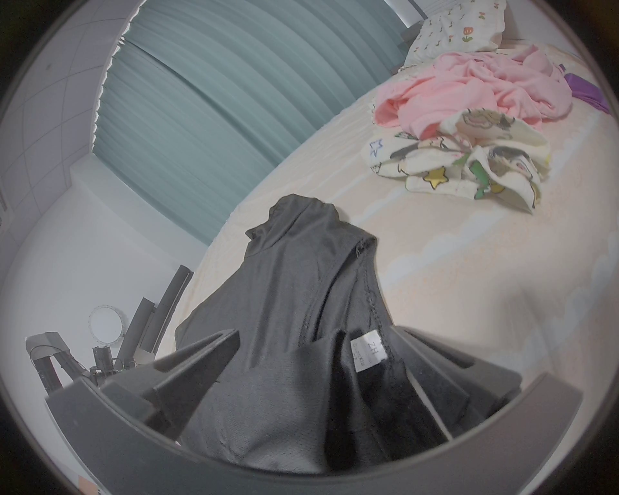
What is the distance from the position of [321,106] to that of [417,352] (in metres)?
1.533

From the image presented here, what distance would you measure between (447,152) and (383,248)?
9.3cm

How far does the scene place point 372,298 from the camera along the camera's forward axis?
0.104 m

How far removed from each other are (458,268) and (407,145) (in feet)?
0.394

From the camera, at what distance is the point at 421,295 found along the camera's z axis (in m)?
0.087

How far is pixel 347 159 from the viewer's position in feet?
0.937

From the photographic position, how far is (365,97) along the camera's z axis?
0.655 m

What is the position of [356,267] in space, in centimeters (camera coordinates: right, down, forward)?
(3.7, 1.6, 12.7)

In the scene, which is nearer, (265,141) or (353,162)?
(353,162)

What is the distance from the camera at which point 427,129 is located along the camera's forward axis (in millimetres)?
100

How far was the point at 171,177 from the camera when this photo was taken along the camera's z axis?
1.524m

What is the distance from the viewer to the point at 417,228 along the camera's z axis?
11.3 cm

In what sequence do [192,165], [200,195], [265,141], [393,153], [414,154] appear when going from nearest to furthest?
[414,154], [393,153], [265,141], [192,165], [200,195]

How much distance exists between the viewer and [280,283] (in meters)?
0.192

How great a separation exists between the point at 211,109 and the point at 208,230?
1.554 meters

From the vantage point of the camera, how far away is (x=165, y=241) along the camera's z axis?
1.852 m

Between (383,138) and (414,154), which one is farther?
(383,138)

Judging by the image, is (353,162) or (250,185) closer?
(353,162)

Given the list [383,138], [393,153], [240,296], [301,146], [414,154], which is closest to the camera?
[414,154]

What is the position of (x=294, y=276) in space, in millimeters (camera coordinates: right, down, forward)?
(-16, 32, 181)

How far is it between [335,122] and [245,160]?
1.076 m

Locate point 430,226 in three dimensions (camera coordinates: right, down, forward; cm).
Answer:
(8.9, -1.6, 10.6)

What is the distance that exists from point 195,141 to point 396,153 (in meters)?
1.903
